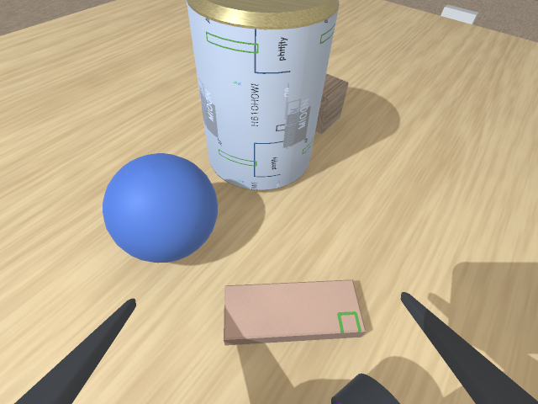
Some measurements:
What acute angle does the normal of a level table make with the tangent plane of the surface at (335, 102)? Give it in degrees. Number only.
0

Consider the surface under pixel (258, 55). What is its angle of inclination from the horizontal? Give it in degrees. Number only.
90

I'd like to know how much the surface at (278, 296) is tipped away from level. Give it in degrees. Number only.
0

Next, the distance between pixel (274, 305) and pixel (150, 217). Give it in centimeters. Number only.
7.2

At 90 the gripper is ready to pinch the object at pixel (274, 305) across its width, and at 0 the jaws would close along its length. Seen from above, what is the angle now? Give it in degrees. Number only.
3

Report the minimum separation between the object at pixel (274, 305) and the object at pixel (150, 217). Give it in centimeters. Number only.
2.3

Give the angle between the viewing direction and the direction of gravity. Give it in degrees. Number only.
40

